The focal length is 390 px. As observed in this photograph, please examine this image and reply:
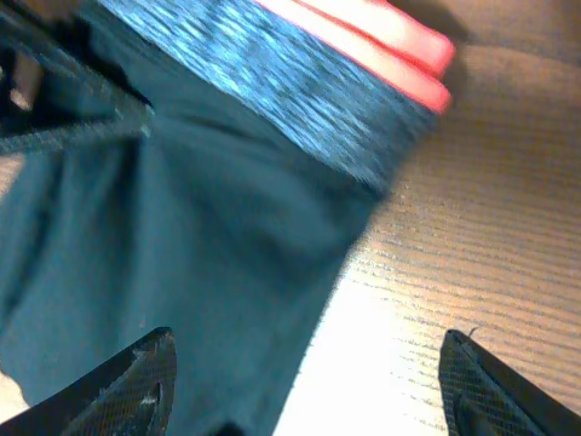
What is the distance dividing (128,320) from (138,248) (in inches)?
1.54

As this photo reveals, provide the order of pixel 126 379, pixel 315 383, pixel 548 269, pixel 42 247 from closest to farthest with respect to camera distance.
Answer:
pixel 126 379, pixel 548 269, pixel 315 383, pixel 42 247

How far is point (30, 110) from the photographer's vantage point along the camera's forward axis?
0.19 m

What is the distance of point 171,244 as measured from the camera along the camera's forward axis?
8.14 inches

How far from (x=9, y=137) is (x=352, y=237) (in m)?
0.15

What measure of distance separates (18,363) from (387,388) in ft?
0.69

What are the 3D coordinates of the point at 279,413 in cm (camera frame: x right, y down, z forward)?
(-0.6, 9.9, 19.9)

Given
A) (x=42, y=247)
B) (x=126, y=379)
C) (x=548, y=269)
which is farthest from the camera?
(x=42, y=247)

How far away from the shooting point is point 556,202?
0.544 feet

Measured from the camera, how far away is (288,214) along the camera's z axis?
7.53 inches

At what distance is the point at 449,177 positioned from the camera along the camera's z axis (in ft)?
0.58

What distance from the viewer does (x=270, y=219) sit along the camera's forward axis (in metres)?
0.20

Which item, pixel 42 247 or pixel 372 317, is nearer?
pixel 372 317

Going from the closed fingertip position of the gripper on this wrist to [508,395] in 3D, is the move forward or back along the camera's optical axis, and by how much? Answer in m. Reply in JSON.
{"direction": "back", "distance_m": 0.032}

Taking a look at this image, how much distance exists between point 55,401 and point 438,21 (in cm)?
19.3

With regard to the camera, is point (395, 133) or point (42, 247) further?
point (42, 247)

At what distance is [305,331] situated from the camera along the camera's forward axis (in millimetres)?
195

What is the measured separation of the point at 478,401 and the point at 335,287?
117mm

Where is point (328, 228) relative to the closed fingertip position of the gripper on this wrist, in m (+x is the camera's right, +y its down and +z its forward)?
(0.014, -0.030, 0.092)

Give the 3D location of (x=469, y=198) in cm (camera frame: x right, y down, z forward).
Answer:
(8.1, -0.9, 17.4)

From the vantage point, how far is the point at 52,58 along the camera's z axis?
16.2 cm

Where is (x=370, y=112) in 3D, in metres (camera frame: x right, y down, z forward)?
(0.035, -0.046, 0.169)

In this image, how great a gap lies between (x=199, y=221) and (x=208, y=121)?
51mm

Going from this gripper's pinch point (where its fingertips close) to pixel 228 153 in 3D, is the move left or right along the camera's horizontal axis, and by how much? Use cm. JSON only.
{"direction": "left", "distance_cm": 3.5}

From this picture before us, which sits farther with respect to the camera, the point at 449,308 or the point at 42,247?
the point at 42,247

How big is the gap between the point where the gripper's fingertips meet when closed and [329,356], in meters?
0.10

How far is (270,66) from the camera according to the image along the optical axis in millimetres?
179
